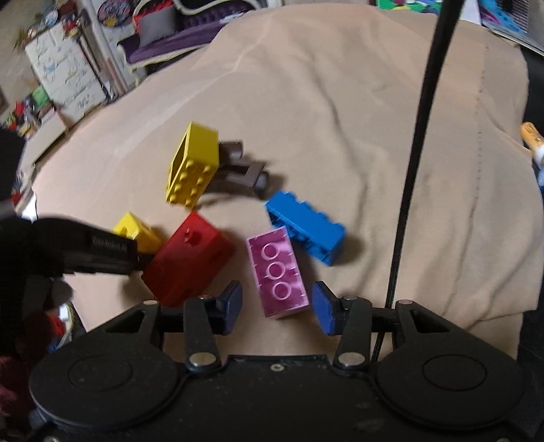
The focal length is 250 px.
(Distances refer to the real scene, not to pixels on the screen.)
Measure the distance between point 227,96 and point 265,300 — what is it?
34.8cm

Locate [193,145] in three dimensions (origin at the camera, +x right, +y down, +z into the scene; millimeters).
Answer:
(-76, -71, 209)

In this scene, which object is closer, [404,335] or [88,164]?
[404,335]

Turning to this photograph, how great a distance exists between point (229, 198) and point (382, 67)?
0.381m

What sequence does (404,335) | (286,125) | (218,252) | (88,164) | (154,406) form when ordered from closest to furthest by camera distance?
1. (154,406)
2. (404,335)
3. (218,252)
4. (286,125)
5. (88,164)

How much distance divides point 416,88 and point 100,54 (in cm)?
274.3

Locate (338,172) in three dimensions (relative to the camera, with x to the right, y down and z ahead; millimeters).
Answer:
(58, -52, 238)

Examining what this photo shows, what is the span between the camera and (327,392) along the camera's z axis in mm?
46

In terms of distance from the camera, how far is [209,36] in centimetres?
123.5

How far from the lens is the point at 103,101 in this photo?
1.964 metres

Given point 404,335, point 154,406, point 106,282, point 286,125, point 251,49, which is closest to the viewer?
point 154,406

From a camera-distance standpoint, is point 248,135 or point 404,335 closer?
point 404,335

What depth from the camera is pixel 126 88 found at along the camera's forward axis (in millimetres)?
1925

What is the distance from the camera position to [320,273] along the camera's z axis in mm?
189

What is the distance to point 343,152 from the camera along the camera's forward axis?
0.249 meters

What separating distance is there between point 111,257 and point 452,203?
11.30 inches

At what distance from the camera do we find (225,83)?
1.384 feet

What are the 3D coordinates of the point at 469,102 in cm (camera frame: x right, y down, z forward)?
(33.0, -21.2, 30.7)

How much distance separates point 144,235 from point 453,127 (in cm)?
39.2

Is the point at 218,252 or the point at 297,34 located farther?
the point at 297,34

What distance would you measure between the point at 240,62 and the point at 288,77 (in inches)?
6.59

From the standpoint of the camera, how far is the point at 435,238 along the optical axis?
0.188 metres

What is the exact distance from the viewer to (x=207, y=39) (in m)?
1.255
